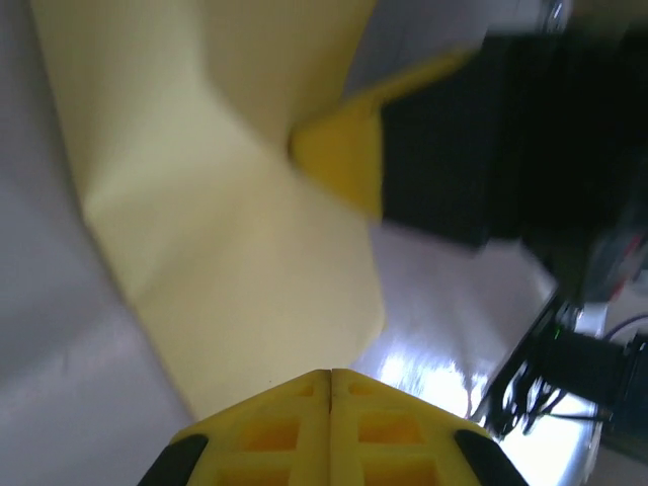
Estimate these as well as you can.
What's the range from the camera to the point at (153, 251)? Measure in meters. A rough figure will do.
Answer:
I'd say 0.11m.
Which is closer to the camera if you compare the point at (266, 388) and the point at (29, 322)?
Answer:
The point at (29, 322).
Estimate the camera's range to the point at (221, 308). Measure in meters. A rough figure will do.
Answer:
Somewhere near 0.13m.
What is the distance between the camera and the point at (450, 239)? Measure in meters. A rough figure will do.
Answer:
Estimated at 0.12m.
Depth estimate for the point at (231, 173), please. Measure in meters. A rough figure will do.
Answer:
Somewhere near 0.13m.
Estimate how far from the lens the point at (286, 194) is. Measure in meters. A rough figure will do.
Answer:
The camera is 0.14m from the point at (286, 194).
